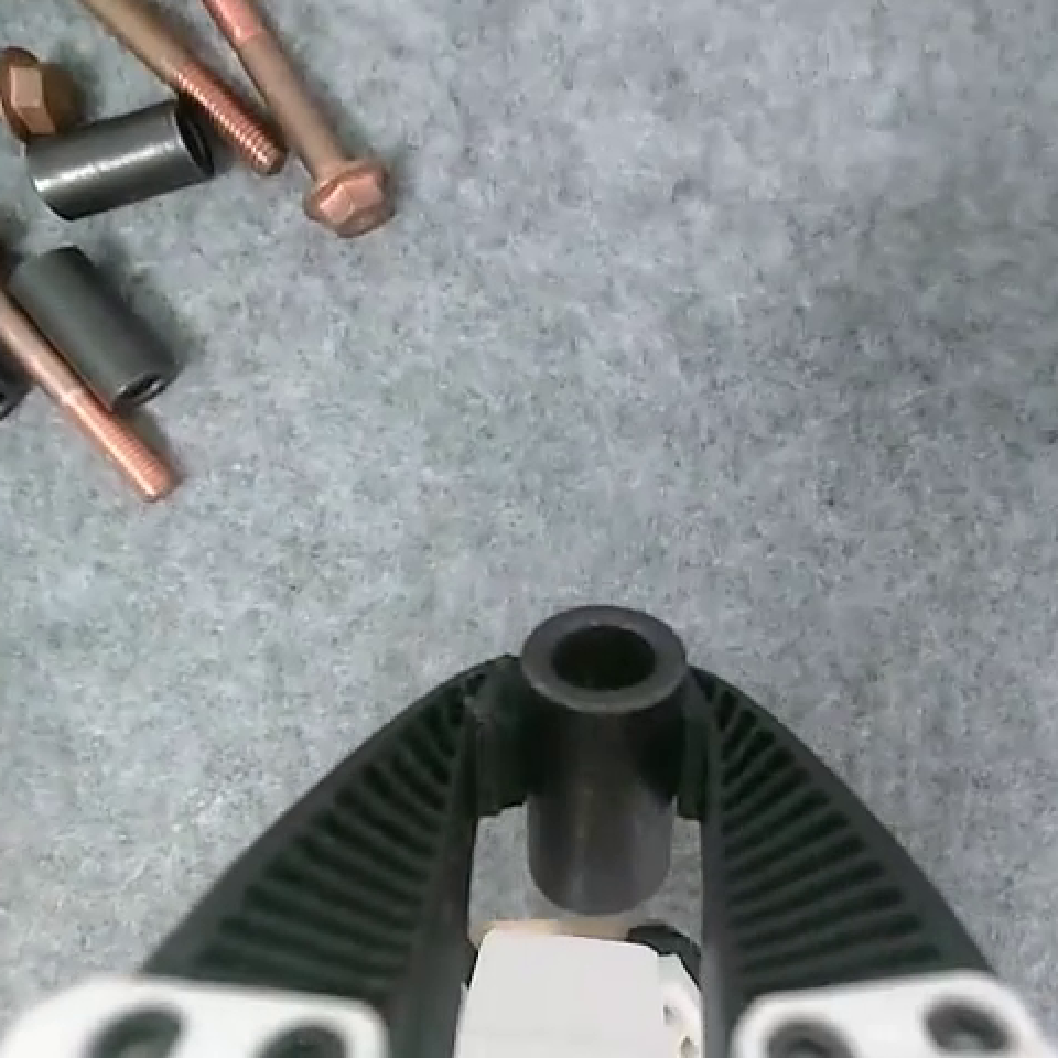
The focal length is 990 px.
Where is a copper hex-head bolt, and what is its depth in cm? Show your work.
Position in the image: (27, 93)
Edges: (1, 121), (17, 48)
Span in pixels = sqrt((17 - 1)^2 + (121 - 48)^2) = 75 px
Actual span: about 1.7 cm
Depth = focal length * actual span / span in pixels = 990 * 1.7 / 75 = 22.4 cm
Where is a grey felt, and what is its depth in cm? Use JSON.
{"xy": [884, 342], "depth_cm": 24.5}
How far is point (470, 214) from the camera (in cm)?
23.7
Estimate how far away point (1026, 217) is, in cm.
24.3
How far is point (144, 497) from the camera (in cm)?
23.4
